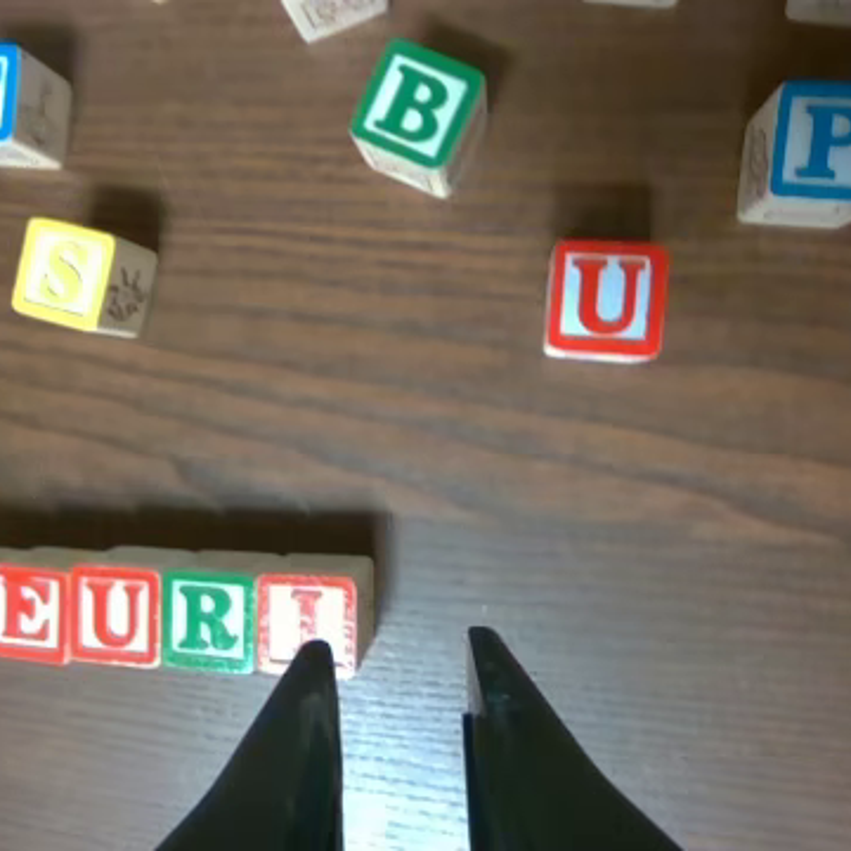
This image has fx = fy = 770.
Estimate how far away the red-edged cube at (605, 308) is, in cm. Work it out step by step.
Actual size ≈ 3.2 cm
Opposite edges: (602, 361), (610, 241)
Apparent size = sqrt((610 - 602)^2 + (361 - 241)^2) = 120 px
Distance from the camera = focal length * actual size / apparent size = 770 * 3.2 / 120 = 20.5 cm
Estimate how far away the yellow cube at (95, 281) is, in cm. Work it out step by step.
Actual size ≈ 4.1 cm
Opposite edges: (19, 263), (149, 295)
Apparent size = sqrt((149 - 19)^2 + (295 - 263)^2) = 134 px
Distance from the camera = focal length * actual size / apparent size = 770 * 4.1 / 134 = 23.6 cm
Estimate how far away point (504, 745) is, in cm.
6.7
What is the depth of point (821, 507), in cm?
22.6
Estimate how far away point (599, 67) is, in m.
0.234
